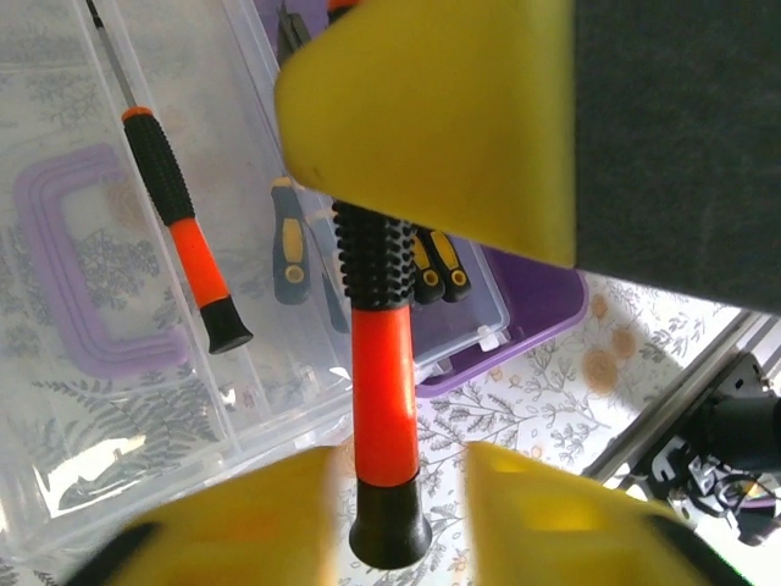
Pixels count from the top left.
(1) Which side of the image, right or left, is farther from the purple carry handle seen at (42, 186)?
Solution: right
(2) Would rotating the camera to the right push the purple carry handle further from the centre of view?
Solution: yes
